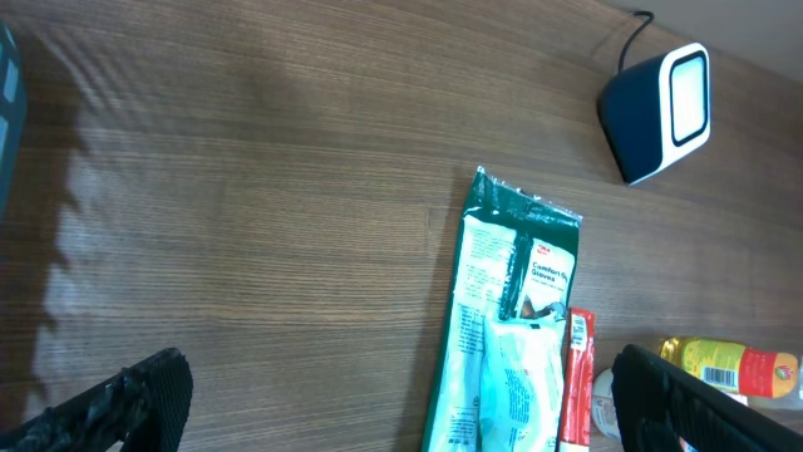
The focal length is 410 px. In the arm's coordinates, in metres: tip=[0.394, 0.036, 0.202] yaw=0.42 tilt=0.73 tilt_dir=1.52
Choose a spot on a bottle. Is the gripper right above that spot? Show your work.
Bottle: at (745, 371)
Going straight down, the gripper lands at: (287, 323)
Gap right in the picture ≈ 0.401 m
Gap up in the picture ≈ -0.046 m
Picture right, in the arm's axes = (cos(yaw), sin(yaw)) = (cos(0.42), sin(0.42)) = (0.913, 0.408)
Picture up, in the arm's axes = (-sin(yaw), cos(yaw)) = (-0.408, 0.913)
Move = gap right × picture right + gap up × picture up = 0.401 × (0.913, 0.408) + (-0.046) × (-0.408, 0.913) = (0.385, 0.122) m
Target = tip + move = (0.394, 0.036) + (0.385, 0.122) = (0.779, 0.158) m
Distance to move = √(0.385² + 0.122²) = 0.404 m
Lined up (within 0.02 m)? 0.404 ≥ 0.02, so no
